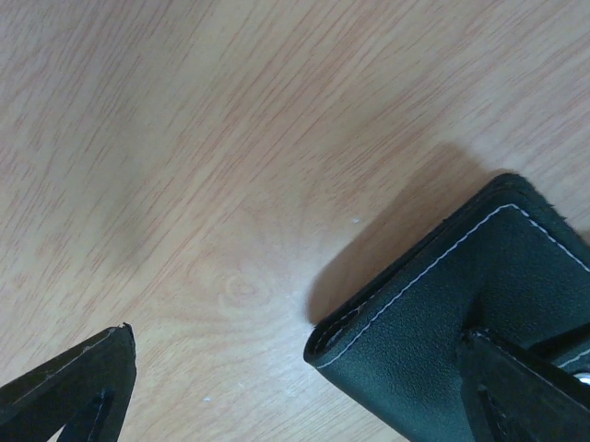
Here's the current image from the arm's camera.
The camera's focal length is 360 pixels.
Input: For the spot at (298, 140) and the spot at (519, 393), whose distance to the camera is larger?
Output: the spot at (298, 140)
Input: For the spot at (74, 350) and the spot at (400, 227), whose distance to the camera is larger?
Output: the spot at (400, 227)
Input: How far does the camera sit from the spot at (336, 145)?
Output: 95 millimeters
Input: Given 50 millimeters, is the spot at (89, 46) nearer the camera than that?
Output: no
